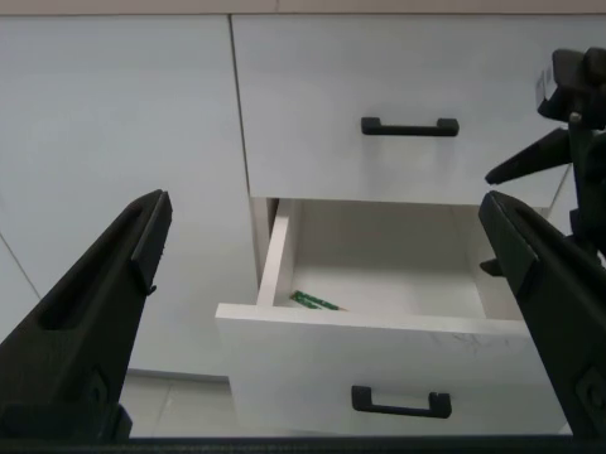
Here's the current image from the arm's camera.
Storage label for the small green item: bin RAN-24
Prompt: Depth reading at the drawer at 376,320?
Response: 15.3 inches.

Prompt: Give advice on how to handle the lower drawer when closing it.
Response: Push its front gently and evenly, keeping the gripper fingers clear of the gap.

Prompt: Of the point at 457,415 and the point at 376,336, which sits deeper in the scene?
Response: The point at 457,415.

Prompt: Check whether the distance from the camera to the point at 20,271 exceeds 20 inches. (Y/N)
Response: Y.

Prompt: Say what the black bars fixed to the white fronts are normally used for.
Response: Pulling drawers open

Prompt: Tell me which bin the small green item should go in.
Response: Bin RAN-24

Prompt: Please tell me the depth of the point at 193,308 as seen from the camera.
Response: 26.5 inches.

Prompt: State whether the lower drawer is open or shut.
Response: The lower drawer is open.

